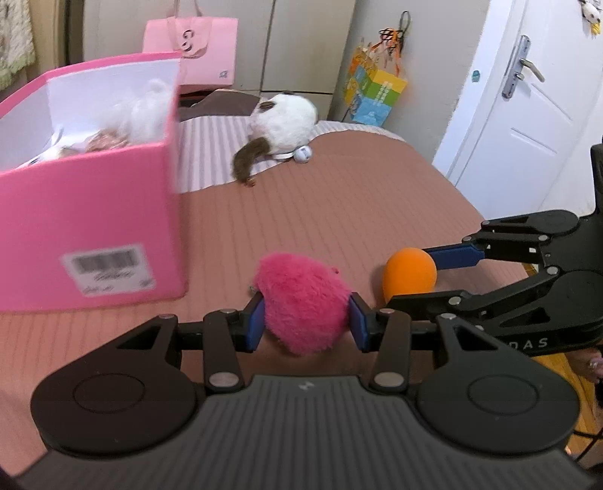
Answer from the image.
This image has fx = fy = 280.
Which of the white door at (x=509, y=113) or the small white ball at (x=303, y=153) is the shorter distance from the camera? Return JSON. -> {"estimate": "small white ball"}
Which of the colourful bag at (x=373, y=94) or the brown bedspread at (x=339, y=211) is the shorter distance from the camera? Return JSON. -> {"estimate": "brown bedspread"}
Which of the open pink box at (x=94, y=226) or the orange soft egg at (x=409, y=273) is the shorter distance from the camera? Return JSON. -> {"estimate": "open pink box"}
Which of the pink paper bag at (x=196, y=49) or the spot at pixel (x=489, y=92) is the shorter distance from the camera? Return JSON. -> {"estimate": "spot at pixel (x=489, y=92)"}
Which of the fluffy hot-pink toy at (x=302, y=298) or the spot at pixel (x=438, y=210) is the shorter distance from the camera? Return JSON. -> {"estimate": "fluffy hot-pink toy at (x=302, y=298)"}
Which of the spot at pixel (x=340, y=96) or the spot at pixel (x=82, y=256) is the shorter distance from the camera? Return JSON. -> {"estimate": "spot at pixel (x=82, y=256)"}
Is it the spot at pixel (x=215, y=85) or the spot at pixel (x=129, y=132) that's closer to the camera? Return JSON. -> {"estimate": "spot at pixel (x=129, y=132)"}
